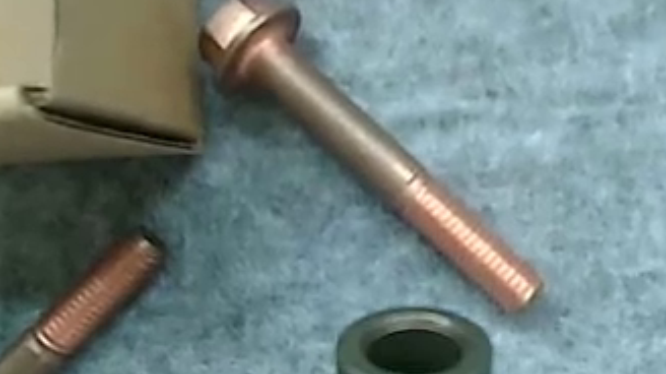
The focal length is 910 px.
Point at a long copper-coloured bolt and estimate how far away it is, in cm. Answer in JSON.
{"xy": [248, 37], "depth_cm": 15.8}
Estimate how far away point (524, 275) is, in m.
0.159
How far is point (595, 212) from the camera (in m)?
0.162
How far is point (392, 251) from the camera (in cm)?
16.9
